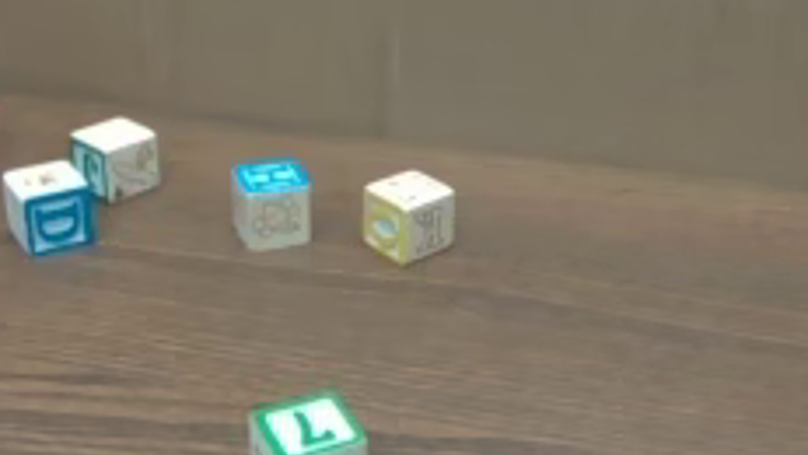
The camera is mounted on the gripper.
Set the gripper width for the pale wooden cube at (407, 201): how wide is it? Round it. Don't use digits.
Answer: four centimetres
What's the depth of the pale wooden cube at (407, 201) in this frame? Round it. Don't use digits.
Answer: fifty-one centimetres
